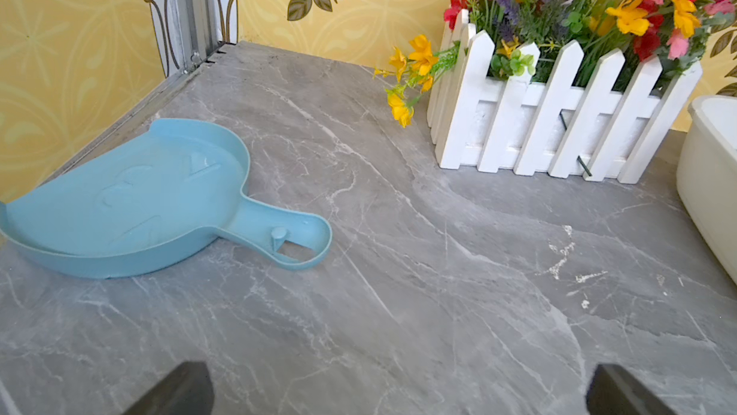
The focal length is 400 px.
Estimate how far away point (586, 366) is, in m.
0.24
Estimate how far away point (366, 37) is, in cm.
51.4
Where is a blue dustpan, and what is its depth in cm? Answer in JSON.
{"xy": [120, 218], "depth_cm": 26.4}
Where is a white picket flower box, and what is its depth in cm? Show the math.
Position in the image: (495, 123)
Edges: (546, 171), (575, 41)
Span in the image = √((575 - 546)² + (171 - 41)²) = 133 px
Physical span ≈ 11.9 cm
Depth = focal length × physical span / span in the image = 400 × 11.9 / 133 = 35.8 cm
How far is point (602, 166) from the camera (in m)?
0.38
